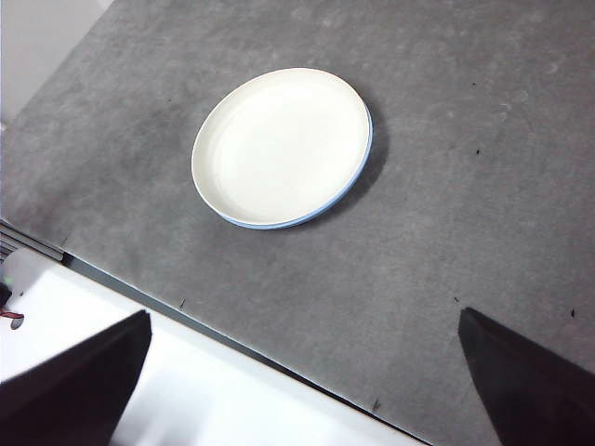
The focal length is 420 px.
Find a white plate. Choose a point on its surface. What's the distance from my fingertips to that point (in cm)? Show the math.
Where the fingertips would meet: pixel (308, 322), depth ≈ 12.3 cm
White plate: pixel (282, 148), depth ≈ 48.0 cm
Forward = object depth − fingertip depth = 48.0 − 12.3 = 35.7 cm
Right of the fingertips ≈ -2.7 cm
Down from the fingertips ≈ -11.4 cm
Total distance = √(forward² + right² + down²) = √(35.7² + (-2.7)² + (-11.4)²) = 37.6 cm
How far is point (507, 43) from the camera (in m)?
0.452
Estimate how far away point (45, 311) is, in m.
0.491
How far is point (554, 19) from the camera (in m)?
0.446
